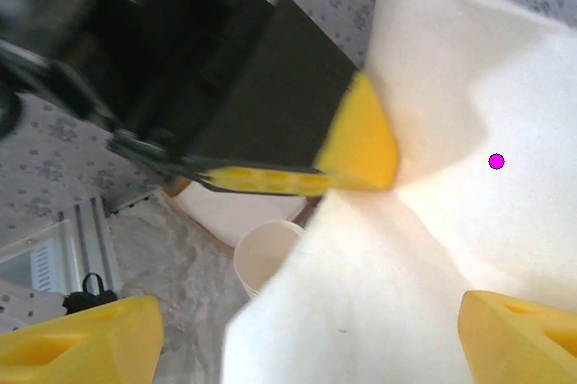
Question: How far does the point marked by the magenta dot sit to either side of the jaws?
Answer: 0.047 meters to the right

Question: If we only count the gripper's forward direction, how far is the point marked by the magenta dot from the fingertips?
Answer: approximately 0.017 meters

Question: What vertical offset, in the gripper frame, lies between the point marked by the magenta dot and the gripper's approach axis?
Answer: 0.034 meters up

